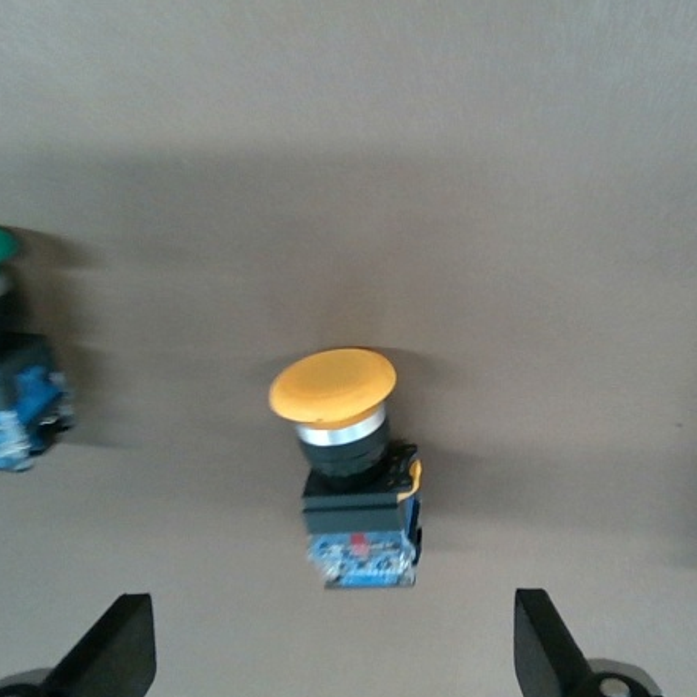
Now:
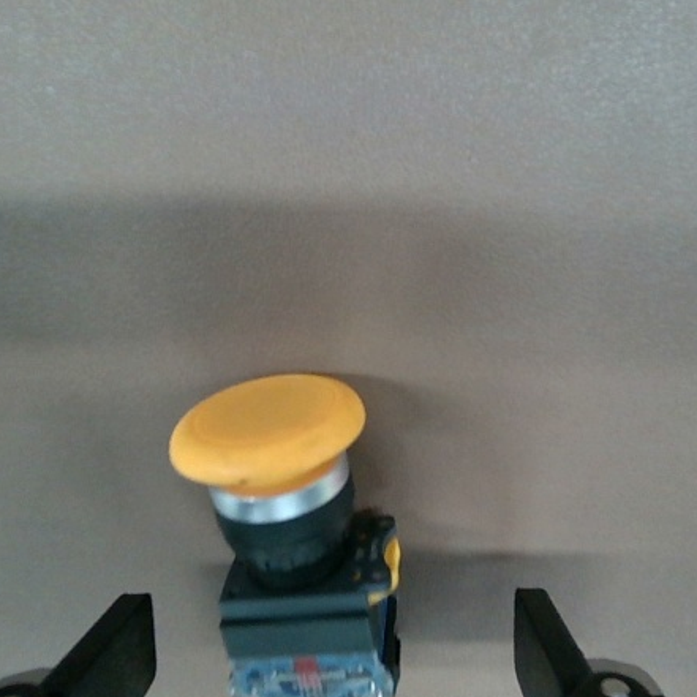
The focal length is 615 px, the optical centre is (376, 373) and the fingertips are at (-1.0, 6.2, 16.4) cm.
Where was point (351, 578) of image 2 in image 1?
[387, 484]
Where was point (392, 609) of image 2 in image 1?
[417, 508]
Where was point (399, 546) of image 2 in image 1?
[420, 464]
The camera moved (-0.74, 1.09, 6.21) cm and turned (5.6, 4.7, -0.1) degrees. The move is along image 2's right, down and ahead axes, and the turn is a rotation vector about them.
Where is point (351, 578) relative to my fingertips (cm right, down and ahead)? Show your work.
In image 1: (387, 484)
Lens distortion: small, but the shift is too small to rely on once the turn is undone
Depth by eye ~ 13.0 cm
Right of the camera = (x - centre x) * depth / focal length = (351 - 376) * 13.0 / 615 = -0.5 cm
Down from the camera = (y - centre y) * depth / focal length = (578 - 373) * 13.0 / 615 = 4.3 cm
From the fingertips = (right, down, depth) - fingertips = (-0.5, 4.3, 13.0) - (-1.0, 6.2, 16.4) = (0.5, -1.9, -3.4) cm
Is that point where the fingertips would close? no
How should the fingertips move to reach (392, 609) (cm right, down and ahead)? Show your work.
In image 1: (417, 508)
Lens distortion: small
Corrected for the turn = (417, 508) rotated by (-5.6, -4.7, 0.1) degrees = (367, 572)
Parallax in y = 572 - 609 = -37 px
Pixels from centre = 572 - 373 = 199 px
Depth = (focal length * move down - pixels from centre * move ahead) / parallax = (615 * 1.09 - 199 * 6.21) / (-37) = (670.35 - 1235.79) / (-37) = -565.44 / (-37) = 15.3 cm
Right of the camera = (x - centre x) * depth / focal length = (392 - 376) * 15.3 / 615 = 0.4 cm
Down from the camera = (y - centre y) * depth / focal length = (609 - 373) * 15.3 / 615 = 5.9 cm
From the fingertips = (right, down, depth) - fingertips = (0.4, 5.9, 15.3) - (-1.0, 6.2, 16.4) = (1.4, -0.3, -1.1) cm
Is that point where the fingertips would close? yes
